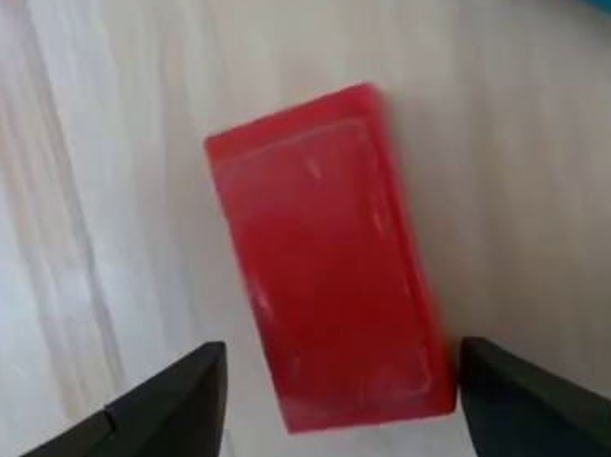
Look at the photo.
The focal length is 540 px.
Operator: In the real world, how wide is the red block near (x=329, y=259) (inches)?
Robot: 1.2
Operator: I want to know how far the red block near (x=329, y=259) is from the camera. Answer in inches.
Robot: 3.6
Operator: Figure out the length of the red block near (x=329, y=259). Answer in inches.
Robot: 2.2
